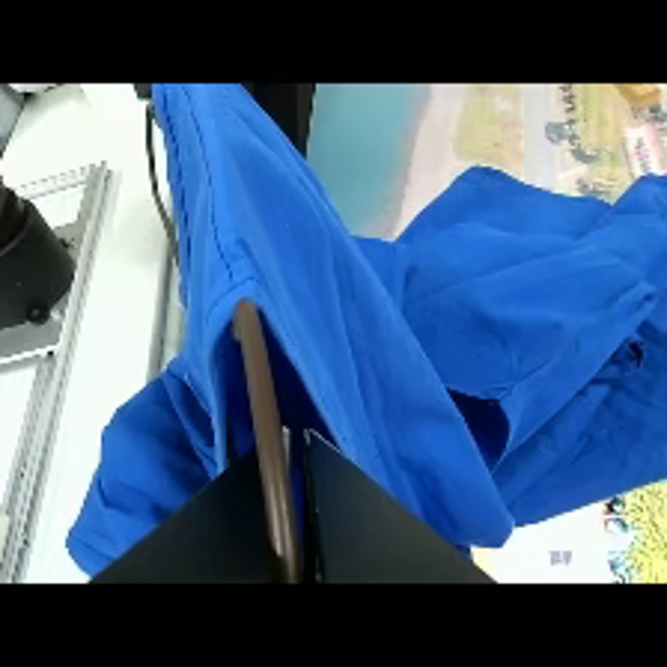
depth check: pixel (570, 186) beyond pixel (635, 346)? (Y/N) Y
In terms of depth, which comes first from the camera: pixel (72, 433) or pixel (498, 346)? pixel (498, 346)
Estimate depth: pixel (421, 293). 16.1in
